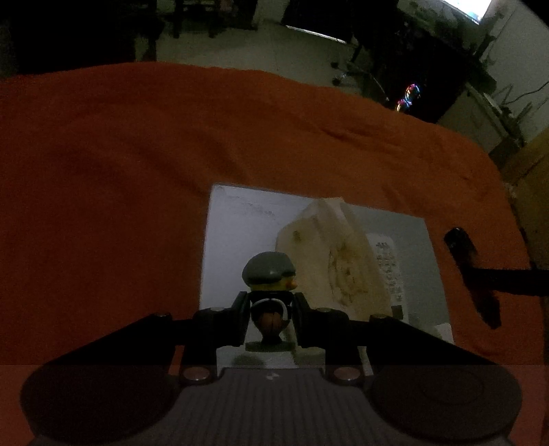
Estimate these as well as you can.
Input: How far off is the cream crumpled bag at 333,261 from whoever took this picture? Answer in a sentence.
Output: I'd say 23.5 cm.
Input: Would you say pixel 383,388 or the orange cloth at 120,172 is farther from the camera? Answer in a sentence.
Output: The orange cloth at 120,172 is the farther one.
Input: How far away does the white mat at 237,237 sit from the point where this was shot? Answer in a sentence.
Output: The camera is 29.3 cm from the white mat at 237,237.
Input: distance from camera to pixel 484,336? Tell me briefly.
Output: Looks like 34.7 cm.
